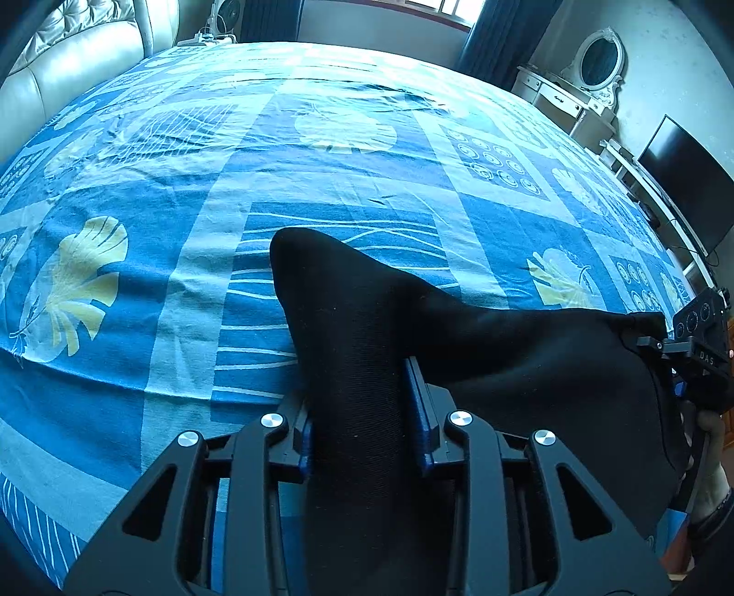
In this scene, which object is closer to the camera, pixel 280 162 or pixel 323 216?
pixel 323 216

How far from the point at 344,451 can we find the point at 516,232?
0.26m

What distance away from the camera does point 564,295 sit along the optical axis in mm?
216

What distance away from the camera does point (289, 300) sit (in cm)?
12.5

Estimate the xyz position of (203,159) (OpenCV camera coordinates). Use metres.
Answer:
(-0.160, -0.134, 0.220)

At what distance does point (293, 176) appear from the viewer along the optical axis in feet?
0.73

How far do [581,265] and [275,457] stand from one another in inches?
13.34

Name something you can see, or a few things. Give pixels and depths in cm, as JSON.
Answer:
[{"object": "blue bedsheet", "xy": [184, 184], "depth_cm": 19.7}]

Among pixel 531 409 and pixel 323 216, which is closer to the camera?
pixel 531 409

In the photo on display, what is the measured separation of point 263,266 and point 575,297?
271 mm

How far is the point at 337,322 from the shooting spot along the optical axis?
0.372ft

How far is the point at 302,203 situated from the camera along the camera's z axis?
206 mm

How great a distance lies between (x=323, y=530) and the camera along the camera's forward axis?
2.97 inches

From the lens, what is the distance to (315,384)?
10.1 centimetres

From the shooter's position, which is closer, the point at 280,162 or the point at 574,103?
the point at 280,162

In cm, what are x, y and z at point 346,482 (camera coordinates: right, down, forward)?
(-0.7, 6.6, 8.4)

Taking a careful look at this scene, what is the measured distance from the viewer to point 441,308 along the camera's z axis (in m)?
0.15

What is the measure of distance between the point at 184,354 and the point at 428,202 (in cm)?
22.2
